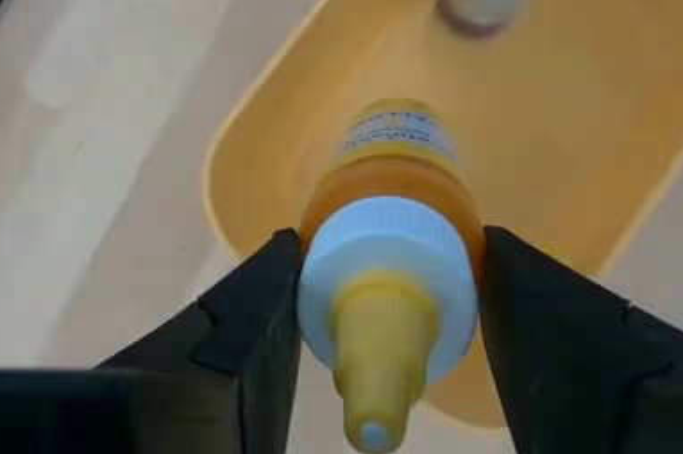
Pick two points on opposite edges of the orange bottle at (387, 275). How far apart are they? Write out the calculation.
True span ≈ 2.6 cm
Edge pixels: (303, 274), (477, 278)
Span in the image = sqrt((477 - 303)^2 + (278 - 274)^2) = 174 px
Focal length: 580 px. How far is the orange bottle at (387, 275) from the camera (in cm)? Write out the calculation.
Distance = focal length * true span / span in the image = 580 * 2.6 / 174 = 8.7 cm
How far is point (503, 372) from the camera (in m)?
0.089
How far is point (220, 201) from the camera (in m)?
0.195
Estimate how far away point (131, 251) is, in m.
0.265
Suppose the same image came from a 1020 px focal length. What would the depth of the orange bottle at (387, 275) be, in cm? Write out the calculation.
Distance = focal length * true span / span in the image = 1020 * 2.6 / 174 = 15.2 cm
